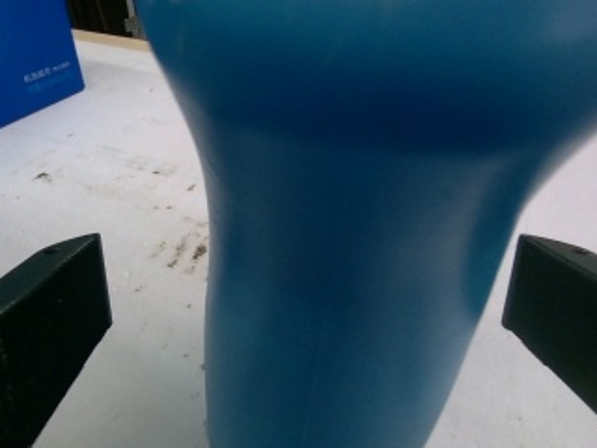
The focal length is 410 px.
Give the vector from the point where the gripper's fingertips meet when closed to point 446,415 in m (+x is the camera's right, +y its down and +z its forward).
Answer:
(0.055, 0.065, 0.043)

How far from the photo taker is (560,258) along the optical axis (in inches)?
3.29

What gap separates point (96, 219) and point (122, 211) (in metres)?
0.015

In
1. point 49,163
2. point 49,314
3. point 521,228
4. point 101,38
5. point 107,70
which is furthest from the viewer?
point 101,38

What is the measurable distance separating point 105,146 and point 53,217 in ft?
0.279

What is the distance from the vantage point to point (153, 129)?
0.317 m

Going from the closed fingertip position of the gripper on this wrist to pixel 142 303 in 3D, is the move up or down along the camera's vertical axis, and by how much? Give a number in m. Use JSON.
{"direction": "down", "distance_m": 0.031}

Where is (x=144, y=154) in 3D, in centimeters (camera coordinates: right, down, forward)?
(-11.2, -5.1, 28.7)

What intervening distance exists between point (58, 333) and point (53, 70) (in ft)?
1.136

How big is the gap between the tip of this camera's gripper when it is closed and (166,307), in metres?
0.100

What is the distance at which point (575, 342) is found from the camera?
80 mm

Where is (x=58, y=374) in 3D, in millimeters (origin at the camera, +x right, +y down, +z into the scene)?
(-44, 28, 71)

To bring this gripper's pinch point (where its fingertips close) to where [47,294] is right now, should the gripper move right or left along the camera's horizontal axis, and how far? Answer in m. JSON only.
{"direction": "left", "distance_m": 0.045}

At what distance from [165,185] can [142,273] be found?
0.256 feet

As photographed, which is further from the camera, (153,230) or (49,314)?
(153,230)

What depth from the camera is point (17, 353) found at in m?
0.061

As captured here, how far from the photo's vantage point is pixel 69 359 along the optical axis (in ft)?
0.246

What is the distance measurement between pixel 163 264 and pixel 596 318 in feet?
0.585

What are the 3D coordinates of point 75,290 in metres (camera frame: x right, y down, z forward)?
(-0.044, 0.013, 0.077)

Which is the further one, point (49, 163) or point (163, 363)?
point (49, 163)

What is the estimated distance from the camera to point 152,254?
0.687 ft

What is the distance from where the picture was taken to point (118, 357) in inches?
6.41

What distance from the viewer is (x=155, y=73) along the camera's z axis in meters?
0.410

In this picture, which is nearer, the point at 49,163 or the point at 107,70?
the point at 49,163

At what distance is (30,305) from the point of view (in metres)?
0.064

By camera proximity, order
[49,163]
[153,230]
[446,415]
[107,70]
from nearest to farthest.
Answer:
[446,415], [153,230], [49,163], [107,70]
